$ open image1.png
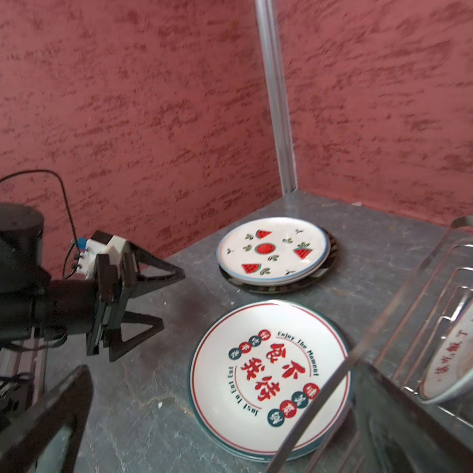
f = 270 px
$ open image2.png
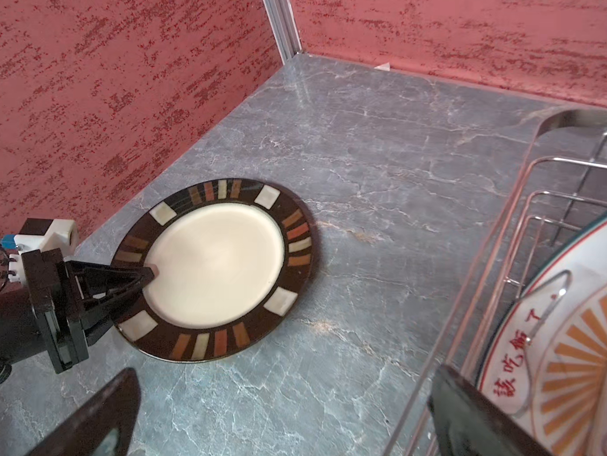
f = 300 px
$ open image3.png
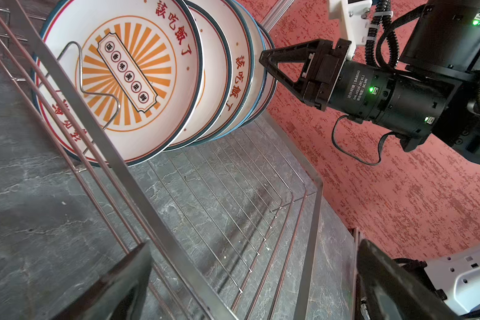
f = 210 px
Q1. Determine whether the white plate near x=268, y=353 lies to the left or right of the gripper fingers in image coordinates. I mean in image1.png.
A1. right

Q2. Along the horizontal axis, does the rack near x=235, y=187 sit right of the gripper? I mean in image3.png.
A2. No

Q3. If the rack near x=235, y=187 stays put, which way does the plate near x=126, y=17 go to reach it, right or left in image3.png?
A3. right

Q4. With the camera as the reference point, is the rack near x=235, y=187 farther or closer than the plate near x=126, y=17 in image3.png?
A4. farther

